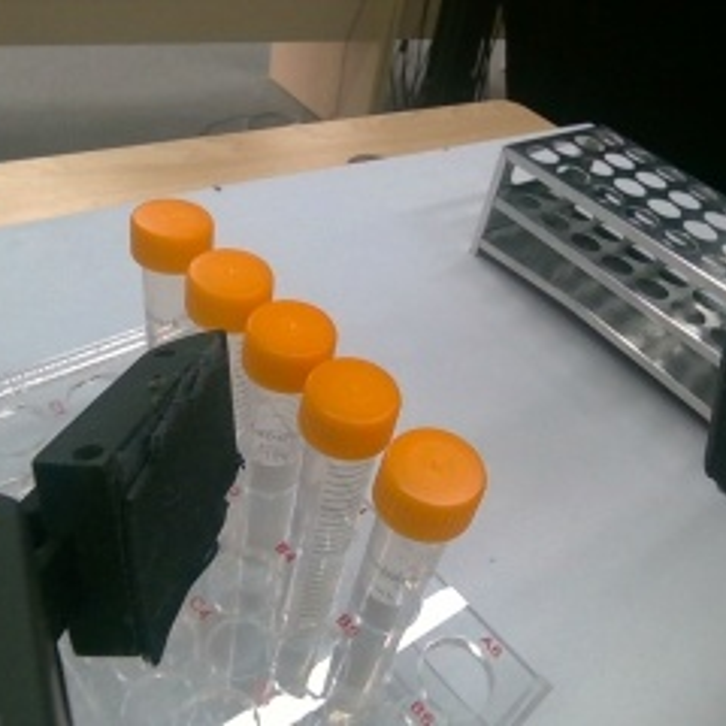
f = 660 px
Which has the larger depth value, the perforated metal rack located at (582, 240) or the centrifuge tube located at (349, 406)?
Answer:
The perforated metal rack
What's the minimum gripper opening that fits around the orange cap located at (431, 485)?
Answer:
2.0 centimetres
Depth to the orange cap located at (431, 485), please.
Answer:
12.4 centimetres
